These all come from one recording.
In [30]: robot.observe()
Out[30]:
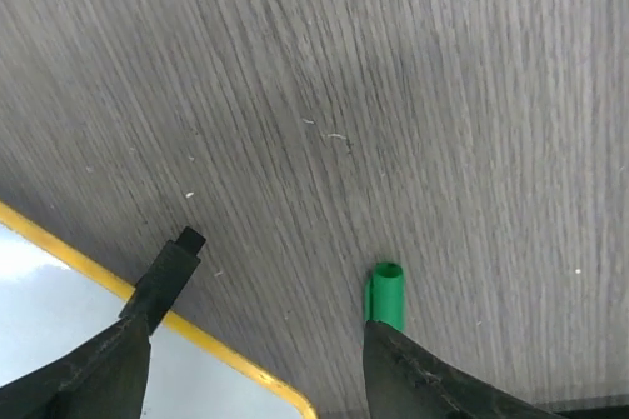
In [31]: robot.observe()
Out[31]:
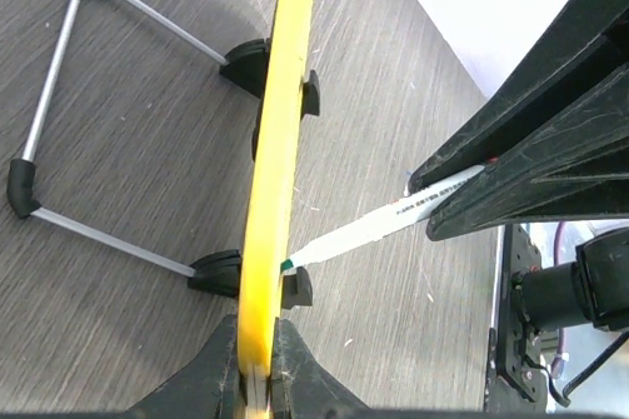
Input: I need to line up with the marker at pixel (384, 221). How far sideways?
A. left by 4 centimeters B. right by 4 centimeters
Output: B
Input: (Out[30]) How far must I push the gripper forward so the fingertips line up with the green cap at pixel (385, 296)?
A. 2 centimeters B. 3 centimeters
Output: B
